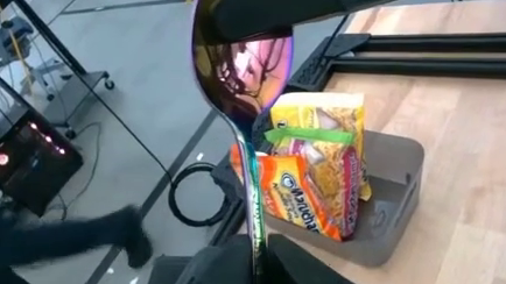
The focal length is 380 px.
Q: Could you estimate how far the iridescent spoon near x=240, y=61 is from the fingertips of the gripper? No need to be exact.
A: 6 cm.
